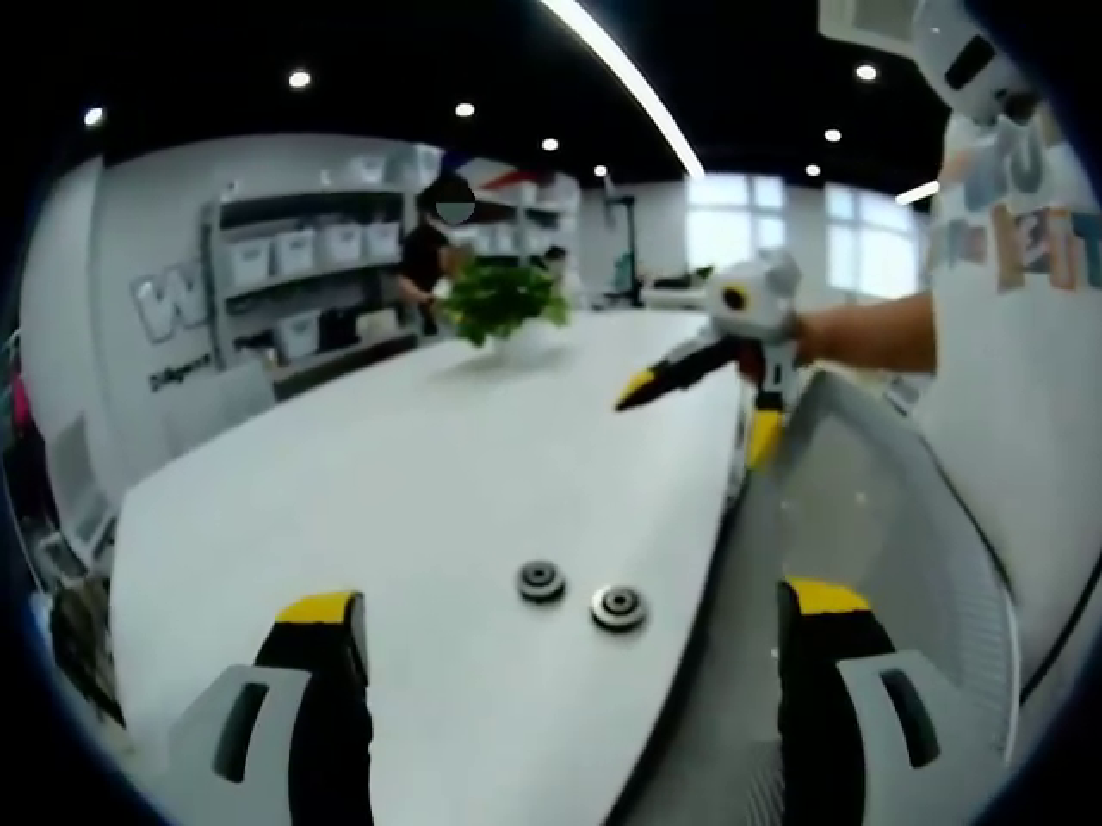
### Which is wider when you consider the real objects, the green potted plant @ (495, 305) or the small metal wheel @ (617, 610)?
The green potted plant

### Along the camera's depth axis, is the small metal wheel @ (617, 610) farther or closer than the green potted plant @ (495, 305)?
Closer

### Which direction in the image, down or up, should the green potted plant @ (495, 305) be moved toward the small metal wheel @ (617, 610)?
Down

